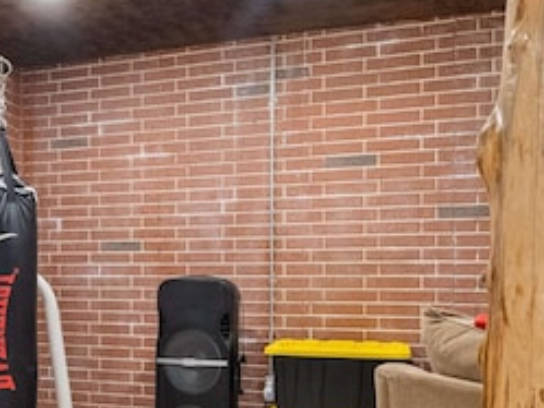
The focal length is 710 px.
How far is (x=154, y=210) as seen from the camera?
434 cm

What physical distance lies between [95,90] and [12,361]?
2.15 metres

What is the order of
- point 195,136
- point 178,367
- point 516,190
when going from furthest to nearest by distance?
1. point 195,136
2. point 178,367
3. point 516,190

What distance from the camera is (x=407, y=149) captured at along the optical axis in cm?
401

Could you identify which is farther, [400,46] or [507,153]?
[400,46]

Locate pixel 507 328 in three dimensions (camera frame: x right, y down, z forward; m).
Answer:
(0.50, 0.27, 1.53)

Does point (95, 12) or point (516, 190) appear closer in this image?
point (516, 190)

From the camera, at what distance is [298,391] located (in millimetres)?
3535

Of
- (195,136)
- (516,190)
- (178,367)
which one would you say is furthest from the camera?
(195,136)

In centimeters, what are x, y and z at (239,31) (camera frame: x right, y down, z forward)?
(-20, -96, 416)

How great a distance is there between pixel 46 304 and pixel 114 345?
3.18 ft

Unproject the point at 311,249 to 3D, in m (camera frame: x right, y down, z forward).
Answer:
(0.22, 0.27, 4.08)

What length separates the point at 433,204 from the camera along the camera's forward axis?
3.94m

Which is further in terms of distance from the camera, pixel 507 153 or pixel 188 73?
pixel 188 73

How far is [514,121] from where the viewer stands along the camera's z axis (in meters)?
1.59

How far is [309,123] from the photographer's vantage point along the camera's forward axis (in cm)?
417

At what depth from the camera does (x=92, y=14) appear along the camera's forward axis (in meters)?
3.80

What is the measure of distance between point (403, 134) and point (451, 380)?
6.83 ft

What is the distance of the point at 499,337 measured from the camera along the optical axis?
155cm

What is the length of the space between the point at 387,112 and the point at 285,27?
2.44 feet

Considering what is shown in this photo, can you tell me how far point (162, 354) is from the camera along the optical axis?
3695mm

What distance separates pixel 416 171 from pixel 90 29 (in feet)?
6.43

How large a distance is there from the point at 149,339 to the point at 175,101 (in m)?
1.46
